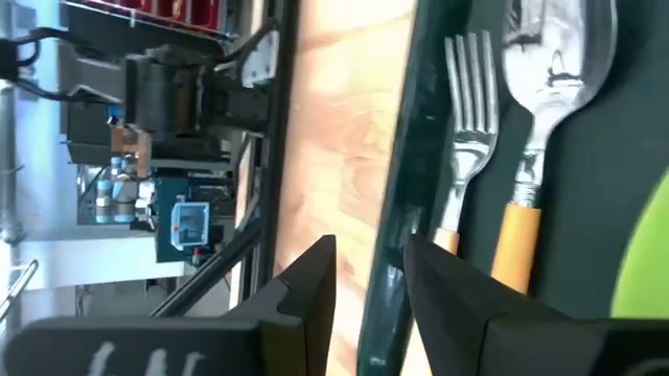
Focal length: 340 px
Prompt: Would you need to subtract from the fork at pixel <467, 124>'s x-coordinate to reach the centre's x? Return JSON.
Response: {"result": "yes"}

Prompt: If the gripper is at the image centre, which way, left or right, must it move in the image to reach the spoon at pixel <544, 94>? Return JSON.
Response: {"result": "right"}

